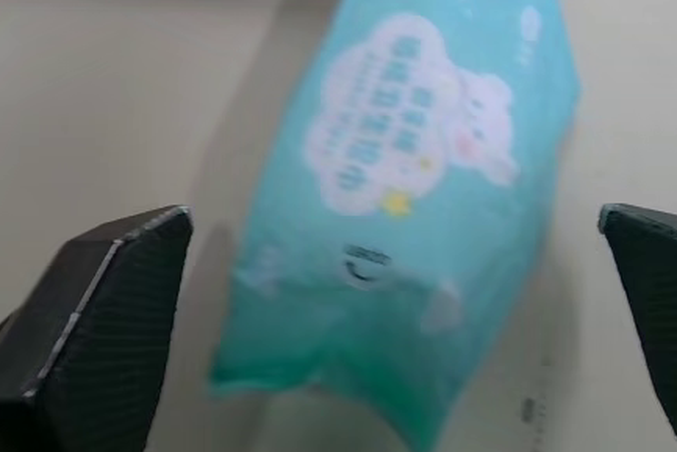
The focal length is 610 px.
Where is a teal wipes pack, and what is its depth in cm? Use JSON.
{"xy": [399, 221], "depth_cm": 9.2}
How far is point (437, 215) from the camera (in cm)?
9.3
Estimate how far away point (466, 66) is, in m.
0.109
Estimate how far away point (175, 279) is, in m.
0.090
